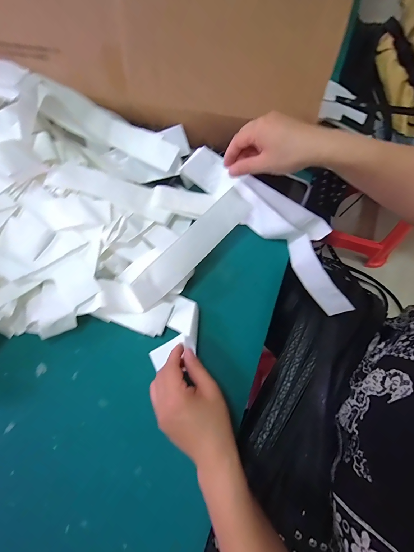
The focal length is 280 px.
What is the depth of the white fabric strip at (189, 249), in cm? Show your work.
Edges: (137, 300), (243, 198)
Real span ≈ 20.7 cm
Span in pixels = √((243 − 137)² + (300 − 198)²) = 147 px
Distance from the camera = focal length × real span / span in pixels = 280 × 20.7 / 147 = 39.4 cm
